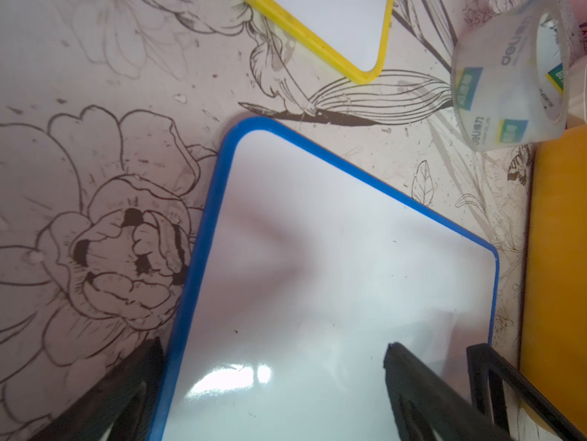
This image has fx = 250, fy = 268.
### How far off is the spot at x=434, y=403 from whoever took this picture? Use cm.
Roughly 7.2 cm

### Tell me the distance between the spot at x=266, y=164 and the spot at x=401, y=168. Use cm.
Roughly 10.3 cm

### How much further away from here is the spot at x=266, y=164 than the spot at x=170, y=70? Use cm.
Roughly 2.4 cm

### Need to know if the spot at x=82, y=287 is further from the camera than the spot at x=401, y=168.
No

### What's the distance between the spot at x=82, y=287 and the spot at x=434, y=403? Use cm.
Roughly 11.2 cm

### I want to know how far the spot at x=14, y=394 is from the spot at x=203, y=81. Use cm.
Roughly 11.6 cm

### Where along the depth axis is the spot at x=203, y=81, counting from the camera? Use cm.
Roughly 9.6 cm

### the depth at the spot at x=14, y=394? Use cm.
Roughly 6.8 cm

